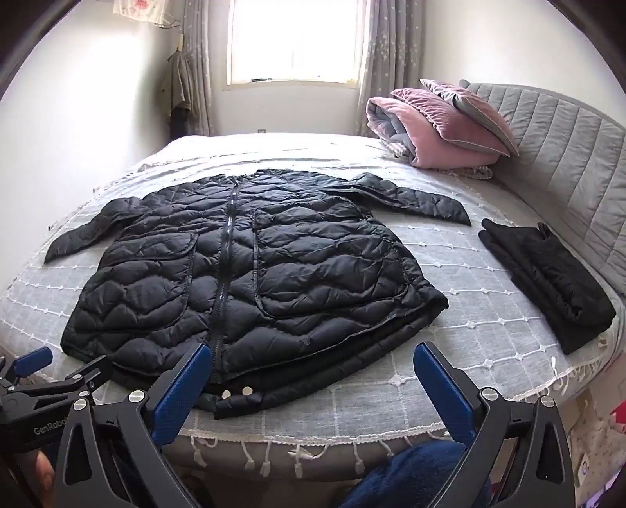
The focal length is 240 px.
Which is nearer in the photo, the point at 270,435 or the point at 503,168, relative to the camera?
the point at 270,435

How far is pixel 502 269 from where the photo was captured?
43.3 centimetres

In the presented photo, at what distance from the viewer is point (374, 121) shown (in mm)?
1236

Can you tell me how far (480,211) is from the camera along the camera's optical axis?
2.189 feet

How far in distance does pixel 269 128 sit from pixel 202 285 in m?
2.711

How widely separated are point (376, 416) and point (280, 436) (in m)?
0.099

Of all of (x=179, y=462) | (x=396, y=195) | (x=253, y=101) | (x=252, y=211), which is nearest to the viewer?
(x=179, y=462)

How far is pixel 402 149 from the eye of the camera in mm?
1010

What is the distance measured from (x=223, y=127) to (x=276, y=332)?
114.22 inches

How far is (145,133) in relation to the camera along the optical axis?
1.603 m

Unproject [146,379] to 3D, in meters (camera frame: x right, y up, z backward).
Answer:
(-0.195, -0.120, -0.213)

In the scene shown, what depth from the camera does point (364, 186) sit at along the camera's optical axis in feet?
1.885

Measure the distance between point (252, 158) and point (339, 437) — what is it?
1006mm

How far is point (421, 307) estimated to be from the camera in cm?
30.5

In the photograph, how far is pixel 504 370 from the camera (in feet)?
0.812

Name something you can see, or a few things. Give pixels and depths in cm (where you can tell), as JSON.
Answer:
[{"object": "long black quilted puffer coat", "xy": [243, 274], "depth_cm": 32.7}, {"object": "grey checked bedspread", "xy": [391, 383], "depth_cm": 24.5}, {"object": "grey headboard", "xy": [567, 156]}, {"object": "folded quilt", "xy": [427, 144], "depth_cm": 88.8}, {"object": "folded black garment", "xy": [548, 281]}, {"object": "snap buttons", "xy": [248, 390], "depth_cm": 22.3}]

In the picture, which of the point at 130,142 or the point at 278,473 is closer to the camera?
the point at 278,473

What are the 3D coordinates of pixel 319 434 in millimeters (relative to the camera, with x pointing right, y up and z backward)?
(4, -153, -200)
